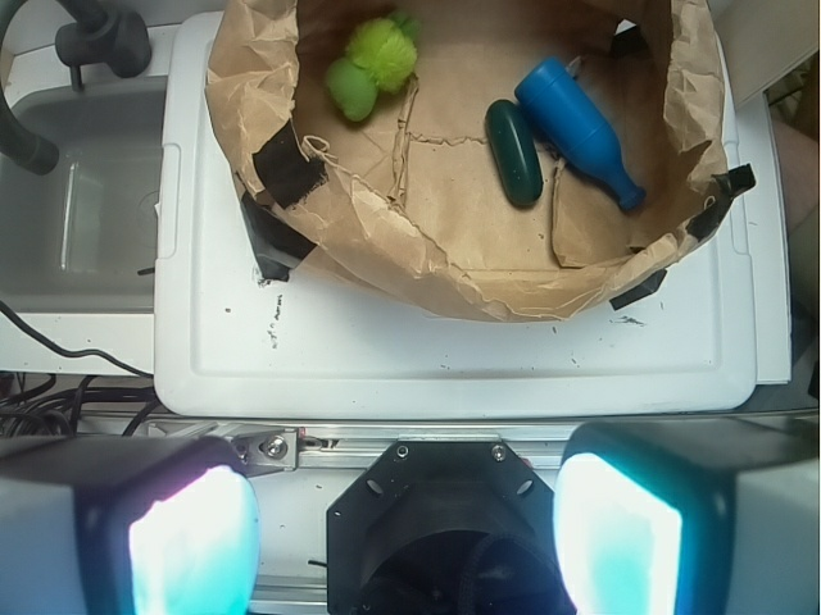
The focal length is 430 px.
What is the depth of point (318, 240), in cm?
17.9
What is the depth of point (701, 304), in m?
0.28
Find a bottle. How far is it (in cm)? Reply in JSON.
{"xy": [579, 128], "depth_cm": 25.9}
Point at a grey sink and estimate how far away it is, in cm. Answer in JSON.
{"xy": [78, 205], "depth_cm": 37.8}
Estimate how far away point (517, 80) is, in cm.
29.3
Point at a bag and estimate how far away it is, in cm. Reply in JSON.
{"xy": [425, 270], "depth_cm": 16.4}
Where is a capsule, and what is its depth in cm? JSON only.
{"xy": [515, 154], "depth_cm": 27.3}
